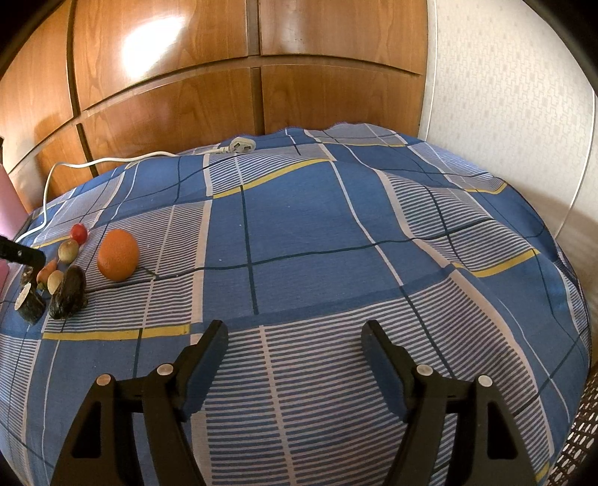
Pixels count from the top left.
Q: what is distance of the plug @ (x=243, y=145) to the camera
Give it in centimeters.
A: 29.1 cm
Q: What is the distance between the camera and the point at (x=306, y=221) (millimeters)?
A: 191 mm
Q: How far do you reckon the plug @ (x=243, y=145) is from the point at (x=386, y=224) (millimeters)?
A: 226 mm
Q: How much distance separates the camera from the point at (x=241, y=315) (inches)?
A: 5.0 in
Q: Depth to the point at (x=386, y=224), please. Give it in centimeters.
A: 18.7 cm
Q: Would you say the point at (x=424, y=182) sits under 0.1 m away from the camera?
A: no
